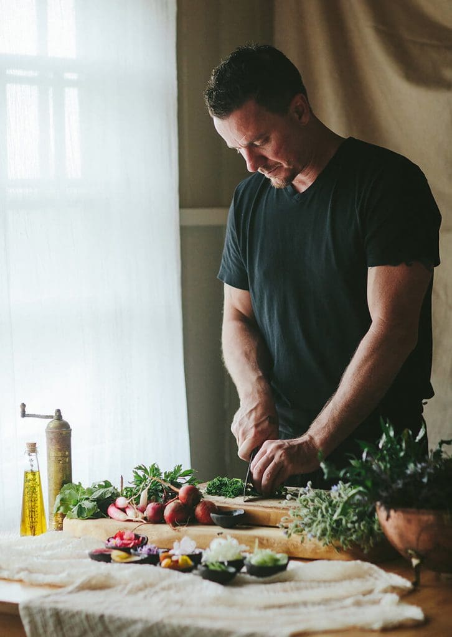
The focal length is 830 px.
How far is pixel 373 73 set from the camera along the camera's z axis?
3.41 meters

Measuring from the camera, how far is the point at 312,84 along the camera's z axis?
3.59 m

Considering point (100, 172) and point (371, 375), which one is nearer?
point (371, 375)

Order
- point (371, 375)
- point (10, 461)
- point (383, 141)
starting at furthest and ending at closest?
1. point (383, 141)
2. point (10, 461)
3. point (371, 375)

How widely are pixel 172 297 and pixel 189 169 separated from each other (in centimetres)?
61

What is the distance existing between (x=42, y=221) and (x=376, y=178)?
112cm

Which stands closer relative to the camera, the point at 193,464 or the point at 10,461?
the point at 10,461

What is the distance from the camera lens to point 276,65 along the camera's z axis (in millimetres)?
2229

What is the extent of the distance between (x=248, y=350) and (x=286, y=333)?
0.14 m

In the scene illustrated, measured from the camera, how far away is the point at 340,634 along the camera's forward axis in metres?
1.32

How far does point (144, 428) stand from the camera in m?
3.11

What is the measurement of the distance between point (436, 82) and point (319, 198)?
1256 millimetres

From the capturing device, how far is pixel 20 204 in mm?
2621

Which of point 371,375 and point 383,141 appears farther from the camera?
point 383,141

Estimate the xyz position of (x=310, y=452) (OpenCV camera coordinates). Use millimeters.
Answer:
(206, 325, 2008)

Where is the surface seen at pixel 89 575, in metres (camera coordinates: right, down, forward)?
(-0.25, 0.48, 1.55)

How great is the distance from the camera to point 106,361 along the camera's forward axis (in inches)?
116

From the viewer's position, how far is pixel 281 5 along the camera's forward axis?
3.69m

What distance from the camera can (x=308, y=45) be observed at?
11.7ft

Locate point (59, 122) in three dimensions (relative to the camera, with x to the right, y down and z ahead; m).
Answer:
(-0.55, -0.65, 2.75)

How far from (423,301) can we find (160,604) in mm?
1128

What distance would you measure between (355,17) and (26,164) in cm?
159

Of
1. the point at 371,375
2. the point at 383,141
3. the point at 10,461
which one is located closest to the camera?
the point at 371,375
